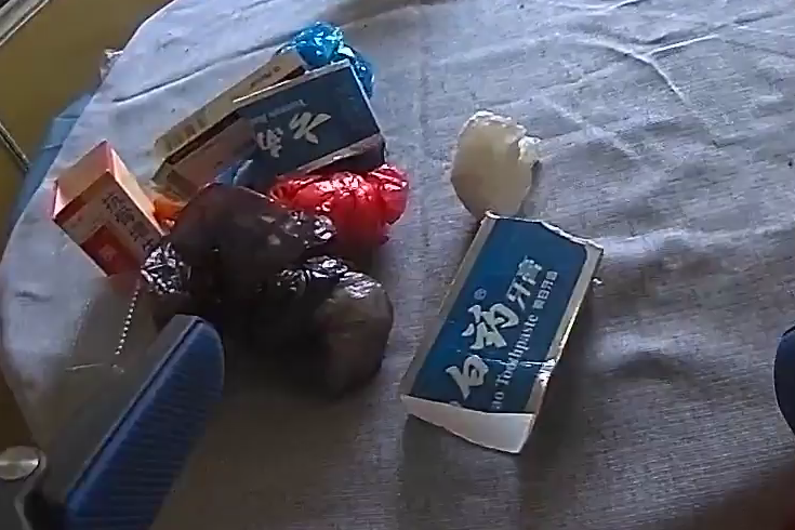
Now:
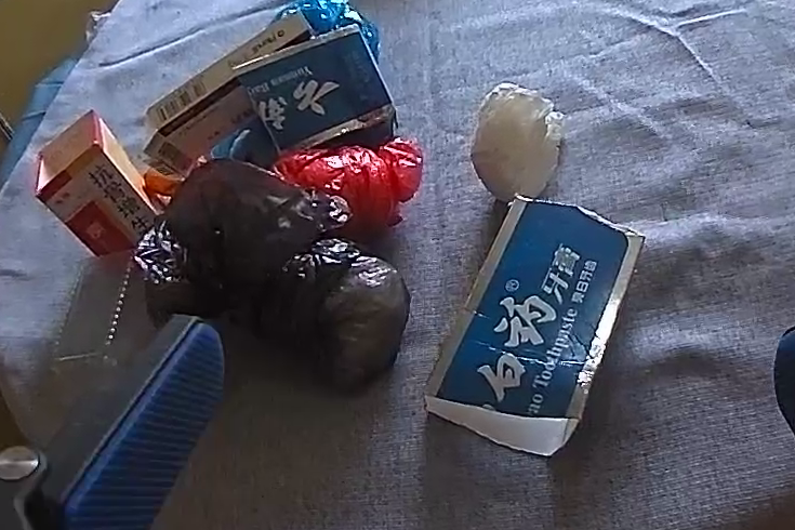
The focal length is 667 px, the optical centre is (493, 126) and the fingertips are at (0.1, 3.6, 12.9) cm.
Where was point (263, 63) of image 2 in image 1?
[261, 97]
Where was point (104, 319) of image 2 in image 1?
[113, 335]
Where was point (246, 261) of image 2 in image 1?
[240, 276]
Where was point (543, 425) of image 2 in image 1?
[506, 421]
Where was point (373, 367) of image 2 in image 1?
[359, 374]
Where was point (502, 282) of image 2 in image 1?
[471, 292]
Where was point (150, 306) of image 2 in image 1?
[155, 317]
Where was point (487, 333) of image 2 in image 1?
[455, 338]
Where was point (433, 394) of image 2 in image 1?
[407, 394]
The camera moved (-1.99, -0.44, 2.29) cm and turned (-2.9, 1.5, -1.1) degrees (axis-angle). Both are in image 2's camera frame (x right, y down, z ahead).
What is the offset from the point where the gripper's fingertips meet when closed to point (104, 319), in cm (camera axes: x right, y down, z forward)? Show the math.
Match in image 1: (113, 335)
Lens distortion: too large to triangulate
Depth ≈ 26.9 cm
Right of the camera ≈ -18.6 cm
Down from the camera ≈ 9.2 cm
Offset = (right, down, depth) − fingertips = (-18.6, 9.2, 26.9) − (0.1, 3.6, 12.9) = (-18.7, 5.6, 14.0) cm
Between the fingers? no
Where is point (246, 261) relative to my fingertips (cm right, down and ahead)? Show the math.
Match in image 1: (240, 276)
Lens distortion: too large to triangulate
Depth ≈ 24.8 cm
Right of the camera ≈ -9.8 cm
Down from the camera ≈ 5.3 cm
Offset = (right, down, depth) − fingertips = (-9.8, 5.3, 24.8) − (0.1, 3.6, 12.9) = (-9.9, 1.7, 11.9) cm
Between the fingers? no
